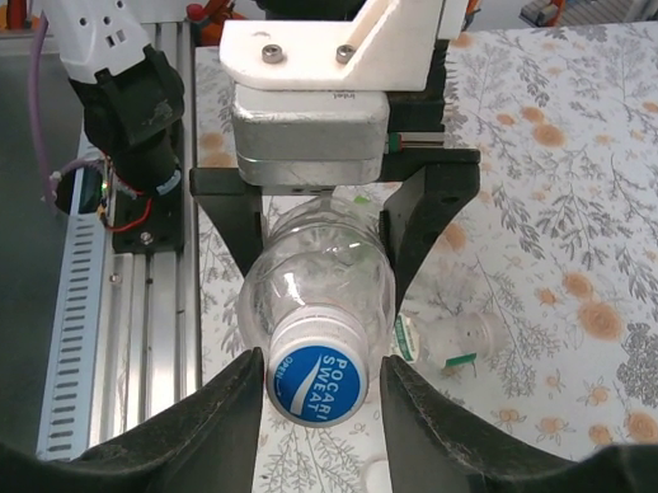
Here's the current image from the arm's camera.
Operator: distance from fingertips to the blue cap located at (318, 383)? Give it in mm. Answer in JSON.
Robot: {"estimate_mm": 11}
